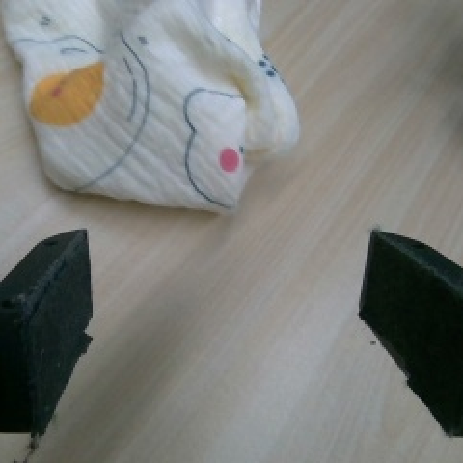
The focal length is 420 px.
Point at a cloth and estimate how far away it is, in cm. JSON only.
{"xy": [161, 107], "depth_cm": 14.8}
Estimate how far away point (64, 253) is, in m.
0.09
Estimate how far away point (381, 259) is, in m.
0.09
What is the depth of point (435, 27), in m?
0.30
